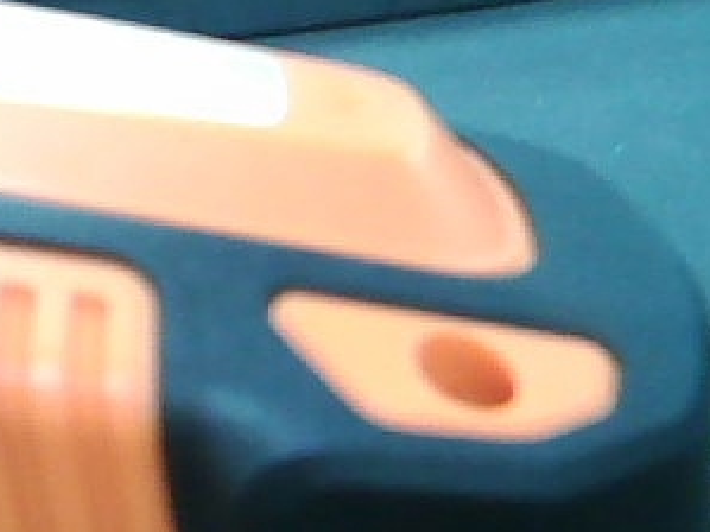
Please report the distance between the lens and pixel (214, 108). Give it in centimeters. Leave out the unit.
8.2

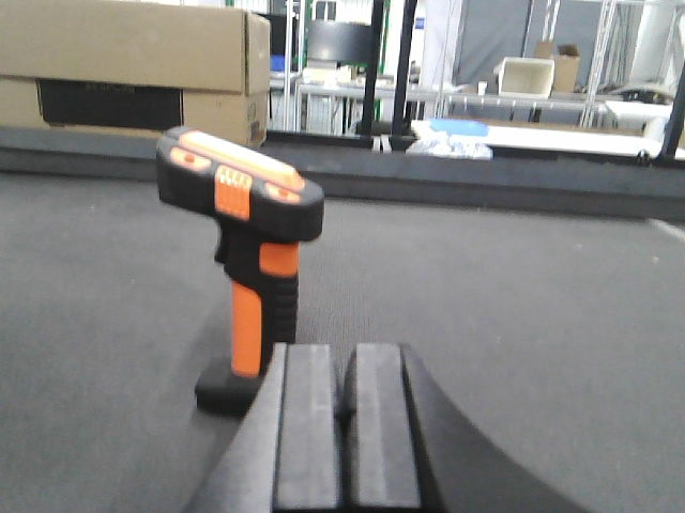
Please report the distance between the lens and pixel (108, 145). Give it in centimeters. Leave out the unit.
93.3

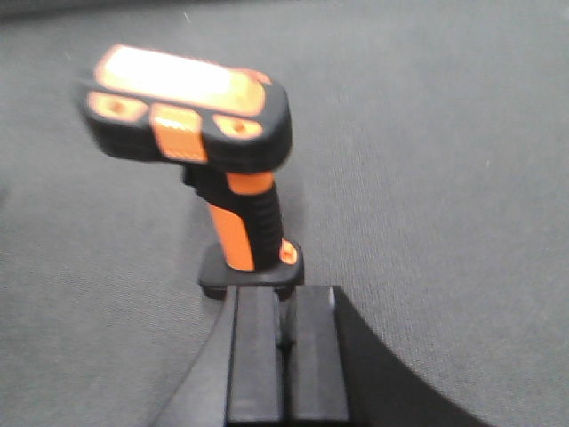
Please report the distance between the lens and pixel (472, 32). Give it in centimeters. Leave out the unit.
57.9

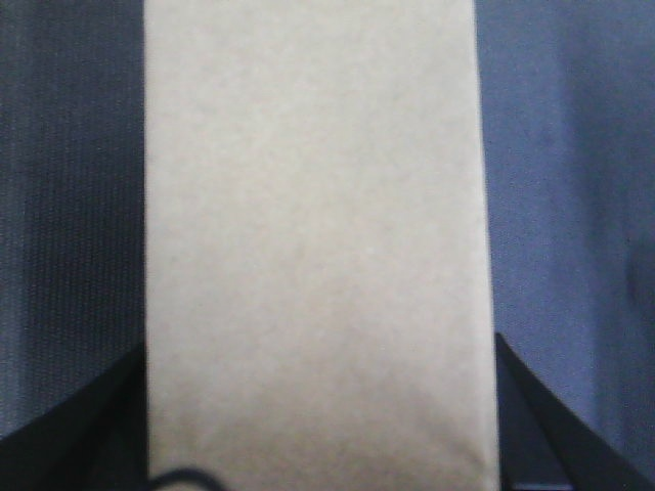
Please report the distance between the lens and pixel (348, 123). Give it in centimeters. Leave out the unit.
8.1

